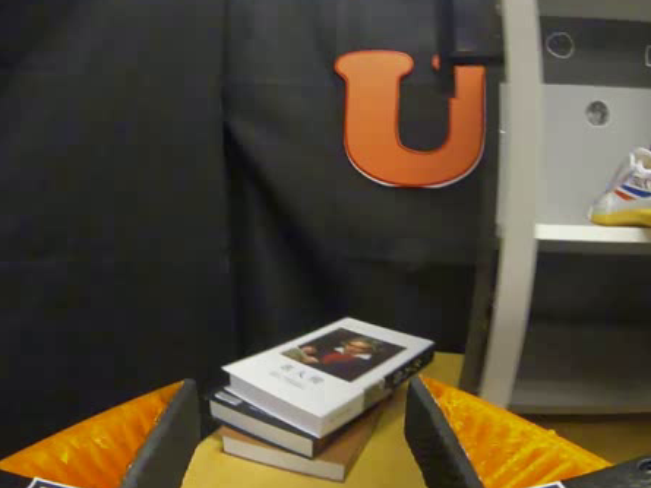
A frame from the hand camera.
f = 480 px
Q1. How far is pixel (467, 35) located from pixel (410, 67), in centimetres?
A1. 13.3 centimetres.

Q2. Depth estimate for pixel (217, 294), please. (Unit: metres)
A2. 0.950 metres.

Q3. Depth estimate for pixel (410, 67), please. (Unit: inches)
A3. 31.1 inches.

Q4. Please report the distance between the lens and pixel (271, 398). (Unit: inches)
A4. 21.2 inches.

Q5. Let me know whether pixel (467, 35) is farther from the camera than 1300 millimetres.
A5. No.

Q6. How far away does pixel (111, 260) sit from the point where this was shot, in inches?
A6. 29.1 inches.

